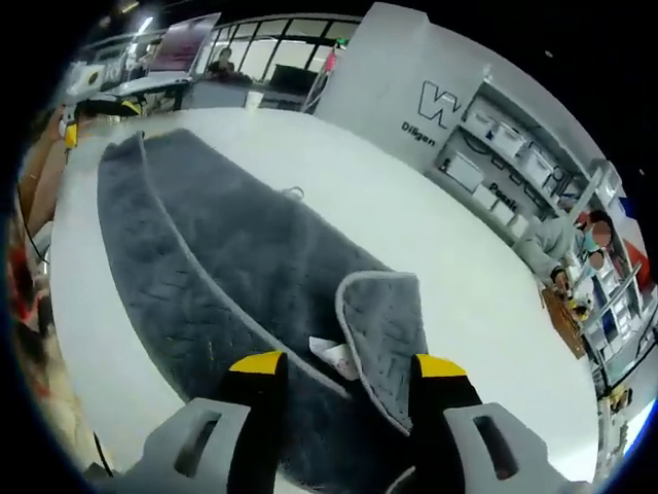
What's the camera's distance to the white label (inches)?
Close to 5.9 inches.
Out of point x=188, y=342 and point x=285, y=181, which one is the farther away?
Point x=285, y=181.
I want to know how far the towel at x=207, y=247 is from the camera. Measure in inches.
The camera is 7.4 inches from the towel at x=207, y=247.
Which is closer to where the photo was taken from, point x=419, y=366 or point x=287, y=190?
It looks like point x=419, y=366 is nearer.
